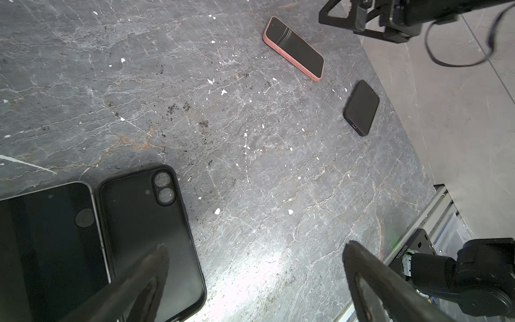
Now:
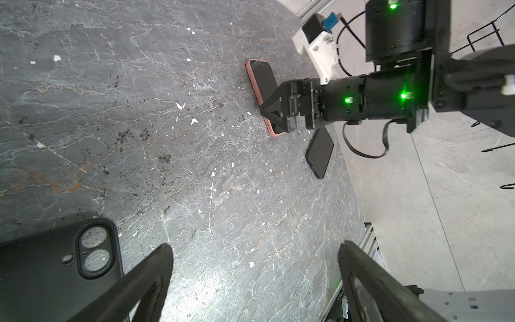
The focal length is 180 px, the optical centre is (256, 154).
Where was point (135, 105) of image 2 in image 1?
[176, 85]
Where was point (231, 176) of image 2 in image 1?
[263, 135]
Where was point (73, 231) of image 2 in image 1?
[148, 174]
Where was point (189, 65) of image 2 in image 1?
[214, 46]
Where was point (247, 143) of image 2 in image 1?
[275, 106]
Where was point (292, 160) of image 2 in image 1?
[326, 119]
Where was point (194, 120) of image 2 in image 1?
[223, 91]
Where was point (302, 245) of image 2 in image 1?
[347, 200]
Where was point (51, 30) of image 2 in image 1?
[117, 41]
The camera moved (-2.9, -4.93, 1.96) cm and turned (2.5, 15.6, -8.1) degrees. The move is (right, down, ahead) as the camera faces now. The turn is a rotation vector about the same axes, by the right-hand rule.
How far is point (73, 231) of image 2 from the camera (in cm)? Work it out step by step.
Match in image 1: (148, 174)
Lens distortion: small
Without the rotation = (148, 174) rotated by (-2.5, -15.6, 8.1) degrees = (62, 165)
Parallax in y = 165 − 231 = -66 px
Pixels from centre = 165 − 154 = 11 px
Depth = (focal length × move down − pixels from centre × move ahead) / parallax = (180 × (-4.93) − 11 × 1.96) / (-66) = (-887.4 − 21.56) / (-66) = -908.96 / (-66) = 13.8 cm
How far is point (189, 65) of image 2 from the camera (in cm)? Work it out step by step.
Match in image 1: (214, 46)
Lens distortion: small, but non-square pixels can throw off triangulation
Depth by eye ≈ 26.3 cm
